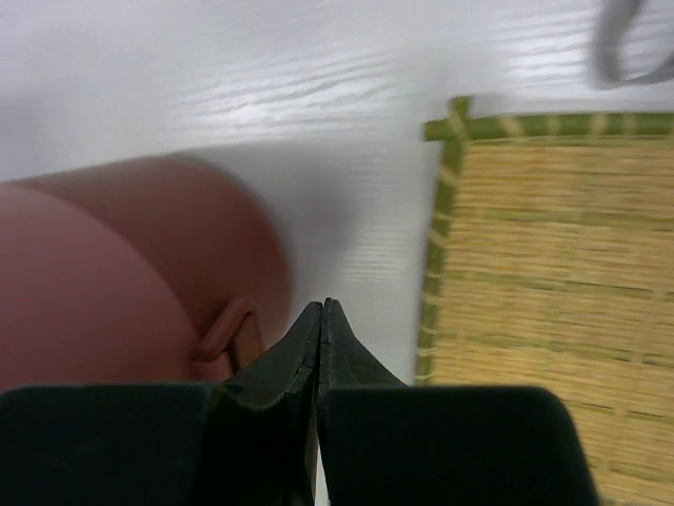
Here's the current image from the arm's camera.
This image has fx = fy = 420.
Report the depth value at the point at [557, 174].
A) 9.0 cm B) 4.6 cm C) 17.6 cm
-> C
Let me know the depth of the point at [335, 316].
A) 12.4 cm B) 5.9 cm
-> A
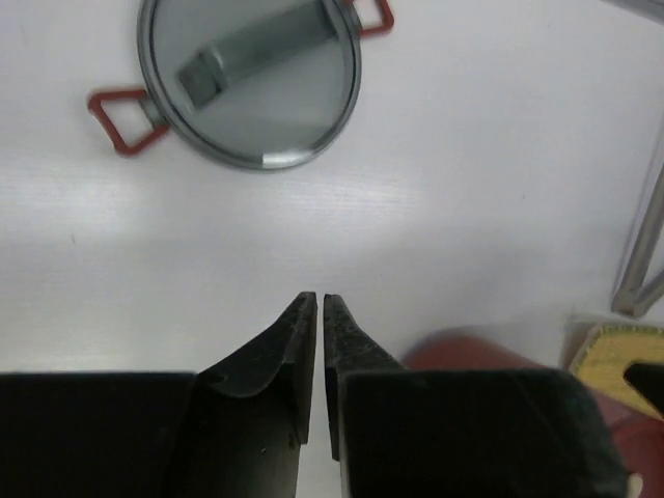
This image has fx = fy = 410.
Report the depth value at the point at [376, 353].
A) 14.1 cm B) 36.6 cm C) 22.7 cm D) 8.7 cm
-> D
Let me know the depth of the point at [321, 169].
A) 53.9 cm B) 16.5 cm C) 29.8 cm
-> C
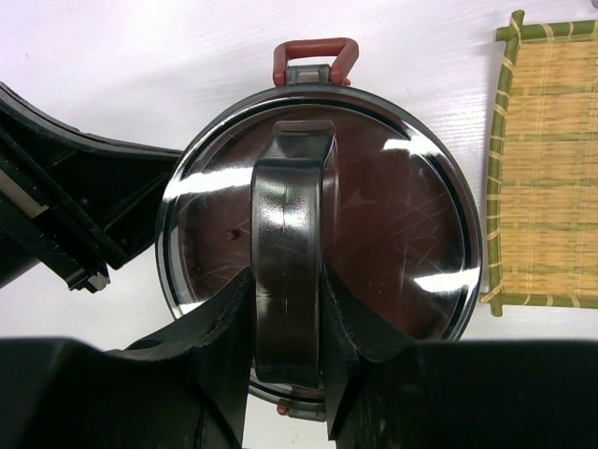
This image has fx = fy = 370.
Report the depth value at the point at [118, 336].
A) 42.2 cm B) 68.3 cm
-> A
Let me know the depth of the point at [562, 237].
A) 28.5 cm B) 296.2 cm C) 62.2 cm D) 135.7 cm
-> A
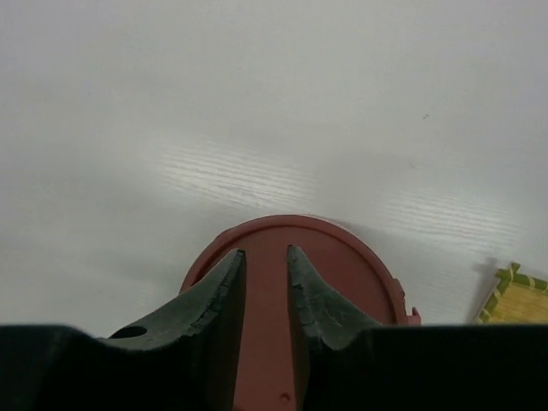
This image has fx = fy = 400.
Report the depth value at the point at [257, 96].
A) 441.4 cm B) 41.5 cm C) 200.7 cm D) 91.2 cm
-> B
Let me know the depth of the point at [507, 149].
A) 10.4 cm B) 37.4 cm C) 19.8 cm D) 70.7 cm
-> B
